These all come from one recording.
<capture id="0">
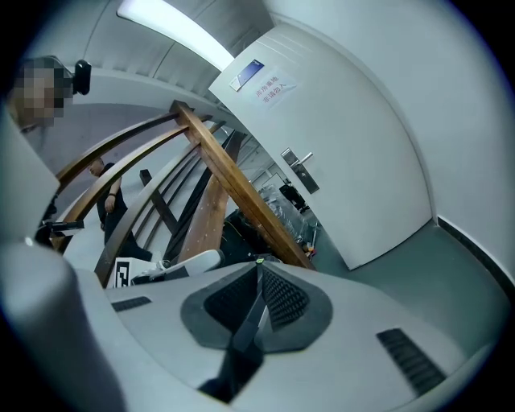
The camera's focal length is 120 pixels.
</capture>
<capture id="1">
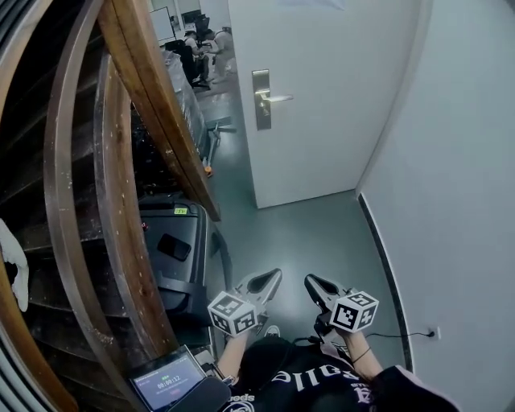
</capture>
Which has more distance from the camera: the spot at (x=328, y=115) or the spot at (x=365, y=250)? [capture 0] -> spot at (x=365, y=250)
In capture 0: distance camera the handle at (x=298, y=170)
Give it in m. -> 0.782
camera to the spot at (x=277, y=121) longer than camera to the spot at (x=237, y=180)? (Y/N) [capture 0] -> N
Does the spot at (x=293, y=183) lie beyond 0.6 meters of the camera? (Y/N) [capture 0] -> Y
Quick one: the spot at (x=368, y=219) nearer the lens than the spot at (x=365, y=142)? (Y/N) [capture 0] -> N
